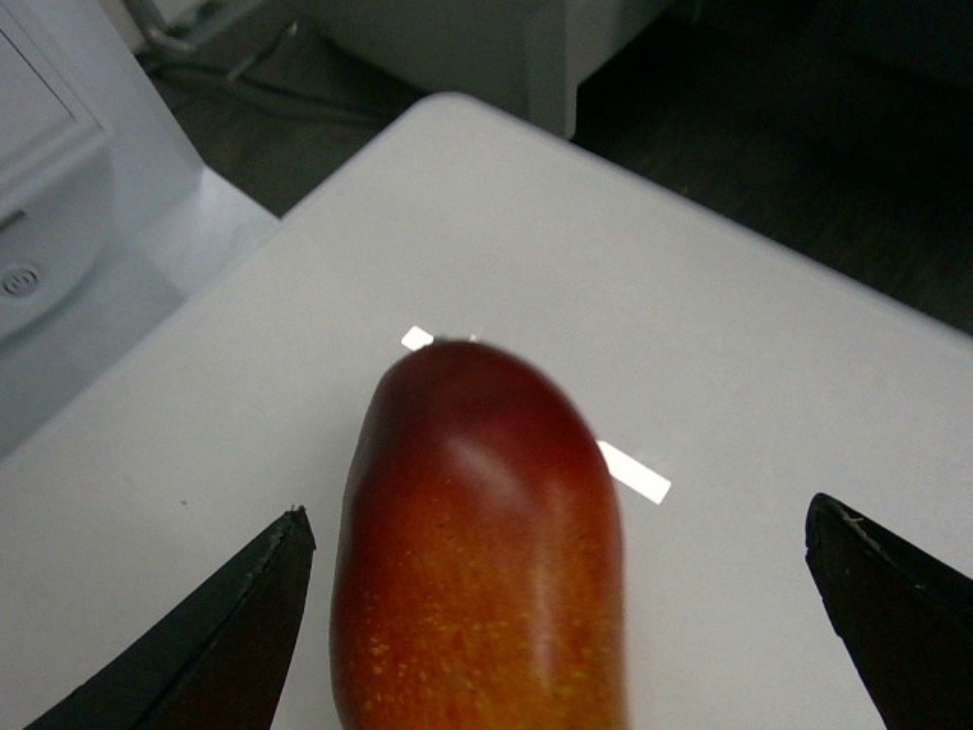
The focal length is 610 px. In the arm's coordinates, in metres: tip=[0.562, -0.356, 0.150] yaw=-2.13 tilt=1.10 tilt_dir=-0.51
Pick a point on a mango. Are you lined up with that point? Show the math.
Mango: at (479, 549)
Going straight down, the gripper lands at: (559, 543)
Gap right in the image ≈ -0.014 m
Gap up in the image ≈ -0.002 m
Image right, in the arm's axes = (cos(yaw), sin(yaw)) = (cos(-2.13), sin(-2.13)) = (-0.531, -0.848)
Image up, in the arm's axes = (-sin(yaw), cos(yaw)) = (0.848, -0.531)
Move = gap right × image right + gap up × image up = -0.014 × (-0.531, -0.848) + (-0.002) × (0.848, -0.531) = (0.006, 0.013) m
Goal = tip + move = (0.562, -0.356) + (0.006, 0.013) = (0.568, -0.343) m
Distance to move = √(0.006² + 0.013²) = 0.014 m
Lined up (within 0.02 m)? 0.014 < 0.02, so yes
